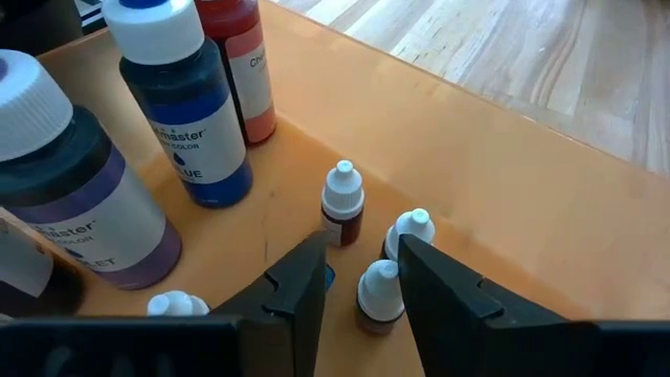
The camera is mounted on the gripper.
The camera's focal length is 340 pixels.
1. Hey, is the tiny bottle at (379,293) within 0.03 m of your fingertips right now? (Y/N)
Y
